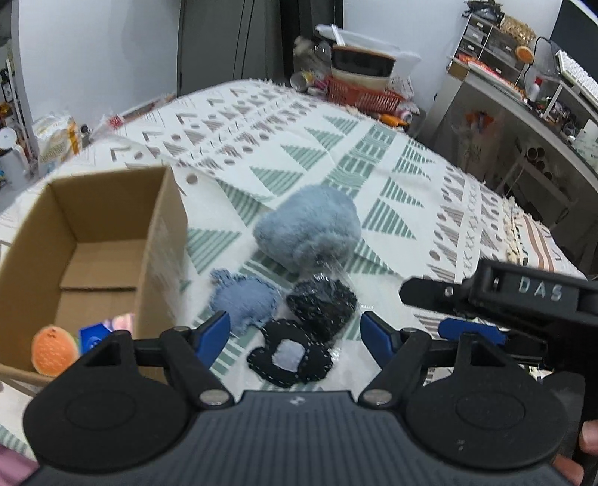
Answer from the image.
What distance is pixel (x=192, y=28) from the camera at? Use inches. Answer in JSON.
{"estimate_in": 43.8}
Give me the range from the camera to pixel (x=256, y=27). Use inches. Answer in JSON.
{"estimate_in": 39.2}
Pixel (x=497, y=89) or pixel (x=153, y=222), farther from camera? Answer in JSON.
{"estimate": "pixel (x=497, y=89)"}
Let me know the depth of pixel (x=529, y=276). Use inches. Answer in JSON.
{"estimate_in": 3.1}
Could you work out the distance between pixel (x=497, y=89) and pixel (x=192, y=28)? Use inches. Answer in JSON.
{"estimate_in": 60.3}
